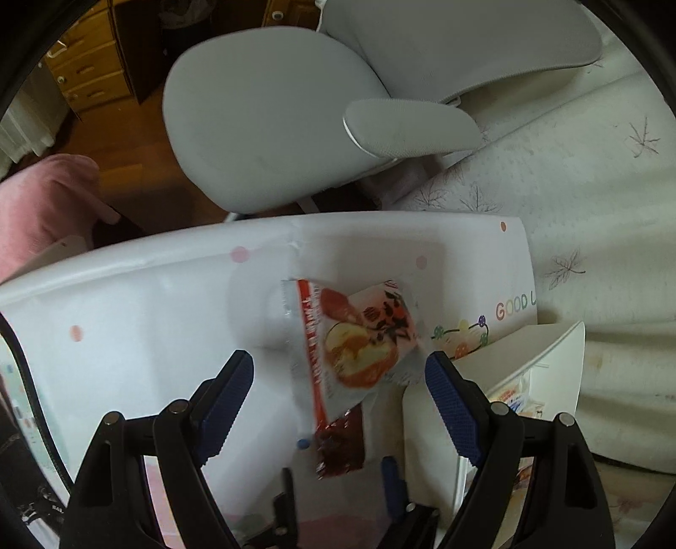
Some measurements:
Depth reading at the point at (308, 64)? ~40 cm
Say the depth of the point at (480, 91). ~31 cm
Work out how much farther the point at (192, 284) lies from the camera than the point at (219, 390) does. ~7 cm
